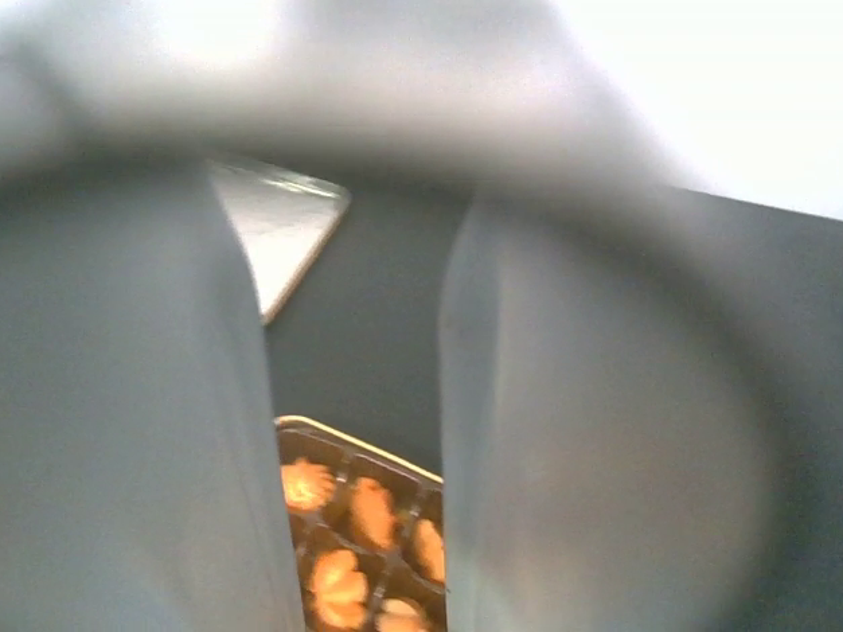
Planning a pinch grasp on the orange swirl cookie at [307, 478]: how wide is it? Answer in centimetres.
2.7
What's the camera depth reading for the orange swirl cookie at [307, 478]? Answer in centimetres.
31.0
